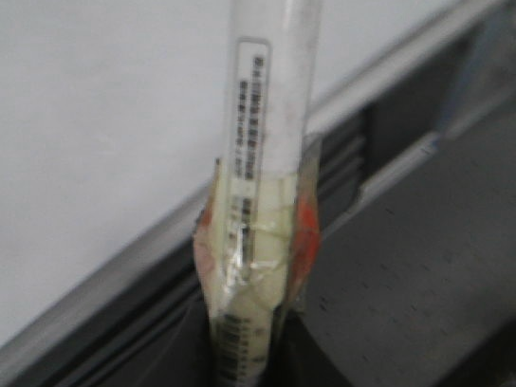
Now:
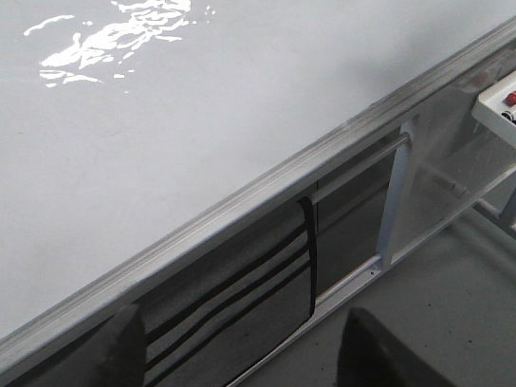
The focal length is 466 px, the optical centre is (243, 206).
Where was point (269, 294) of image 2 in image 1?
hidden
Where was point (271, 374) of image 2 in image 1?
hidden
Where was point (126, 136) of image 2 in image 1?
[94, 74]
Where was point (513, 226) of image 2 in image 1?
out of view
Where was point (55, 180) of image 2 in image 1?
[1, 160]
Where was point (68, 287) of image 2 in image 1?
[60, 288]
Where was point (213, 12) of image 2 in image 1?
out of view
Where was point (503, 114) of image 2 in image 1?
out of view
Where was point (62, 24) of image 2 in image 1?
out of view
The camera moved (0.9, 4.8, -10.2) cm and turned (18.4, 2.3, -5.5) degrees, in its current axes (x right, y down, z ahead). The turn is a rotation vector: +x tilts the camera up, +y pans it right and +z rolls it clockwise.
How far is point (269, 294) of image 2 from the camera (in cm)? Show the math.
Same point in image 1: hidden, so can't triangulate
Depth by eye ≈ 53.2 cm
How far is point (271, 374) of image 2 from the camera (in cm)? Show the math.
Same point in image 1: hidden, so can't triangulate
Depth by eye ≈ 108.2 cm
